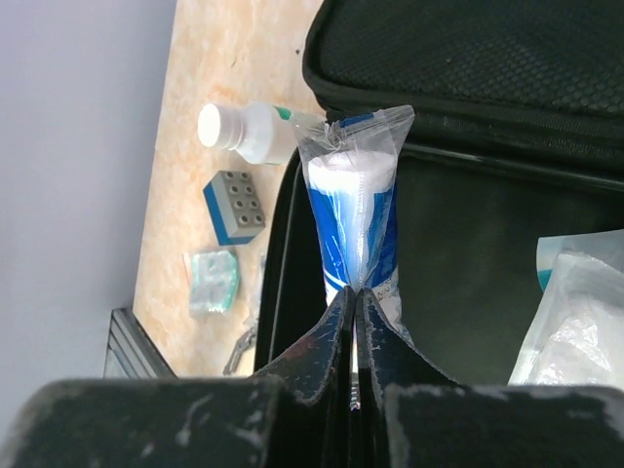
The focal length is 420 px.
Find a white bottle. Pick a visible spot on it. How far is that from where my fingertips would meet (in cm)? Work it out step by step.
Where the fingertips would meet: at (356, 295), depth ≈ 14.9 cm
White bottle: at (251, 131), depth ≈ 29.3 cm
Ahead = object depth - fingertip depth = 29.3 - 14.9 = 14.4 cm
Right of the fingertips ≈ -7.7 cm
Down from the fingertips ≈ -9.4 cm
Distance = √(ahead² + right² + down²) = √(14.4² + (-7.7)² + (-9.4)²) = 18.8 cm
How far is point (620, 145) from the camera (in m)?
0.128
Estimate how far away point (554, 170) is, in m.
0.159
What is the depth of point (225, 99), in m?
0.448
